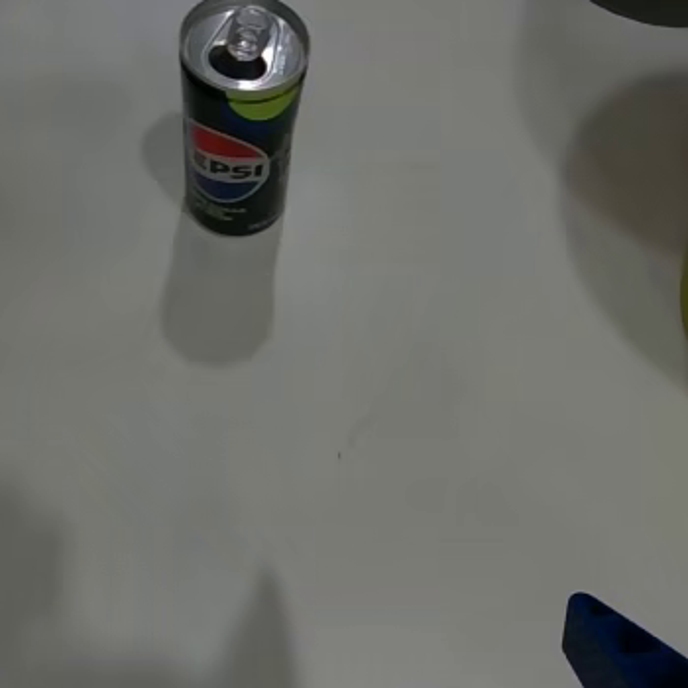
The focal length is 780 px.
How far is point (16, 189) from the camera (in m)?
0.380
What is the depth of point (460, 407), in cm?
36.4
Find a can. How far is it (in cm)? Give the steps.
Pixel: (242, 71)
Edge pixels: (185, 114), (295, 114)
Apparent span = 295 − 185 = 110 px
Real span ≈ 4.5 cm
Depth = focal length × real span ÷ apparent span = 780 × 4.5 ÷ 110 = 31.9 cm
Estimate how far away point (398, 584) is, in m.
0.329
